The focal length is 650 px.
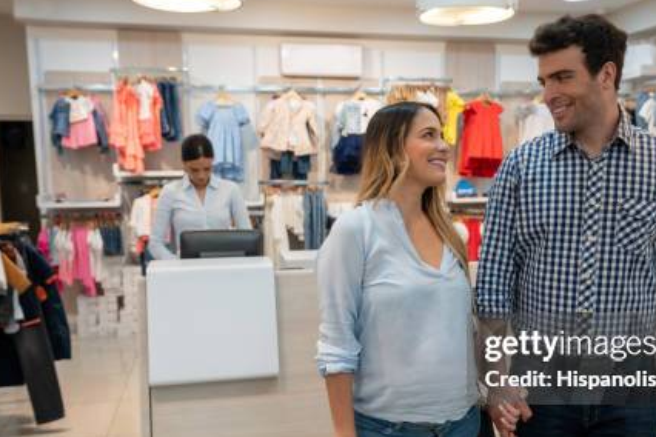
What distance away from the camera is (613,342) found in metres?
1.34

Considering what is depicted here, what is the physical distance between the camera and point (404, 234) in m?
1.40

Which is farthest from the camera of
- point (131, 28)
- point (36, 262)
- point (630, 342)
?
point (131, 28)

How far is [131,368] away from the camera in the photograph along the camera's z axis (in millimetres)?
5055

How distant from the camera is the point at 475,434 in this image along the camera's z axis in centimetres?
146

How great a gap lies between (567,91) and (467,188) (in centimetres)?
532

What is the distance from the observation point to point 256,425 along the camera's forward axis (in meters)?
2.48

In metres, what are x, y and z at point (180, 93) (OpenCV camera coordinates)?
(-1.34, -1.15, 6.19)

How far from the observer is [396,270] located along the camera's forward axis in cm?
136

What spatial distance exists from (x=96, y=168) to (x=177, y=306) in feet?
14.3

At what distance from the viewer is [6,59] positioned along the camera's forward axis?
24.1ft

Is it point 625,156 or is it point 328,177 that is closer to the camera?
point 625,156

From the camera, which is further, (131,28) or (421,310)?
(131,28)

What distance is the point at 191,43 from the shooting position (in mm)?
6331

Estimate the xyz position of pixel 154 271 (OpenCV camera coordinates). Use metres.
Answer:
(-0.60, 0.19, 2.32)

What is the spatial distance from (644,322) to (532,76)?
605cm

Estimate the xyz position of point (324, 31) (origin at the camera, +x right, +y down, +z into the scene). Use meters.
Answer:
(-0.03, -1.80, 6.43)

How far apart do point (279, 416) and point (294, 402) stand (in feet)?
0.26

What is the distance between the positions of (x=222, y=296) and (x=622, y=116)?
1482 mm

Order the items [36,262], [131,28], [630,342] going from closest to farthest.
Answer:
1. [630,342]
2. [36,262]
3. [131,28]

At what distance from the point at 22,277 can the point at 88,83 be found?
10.4ft

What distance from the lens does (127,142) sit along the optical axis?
5.85 metres
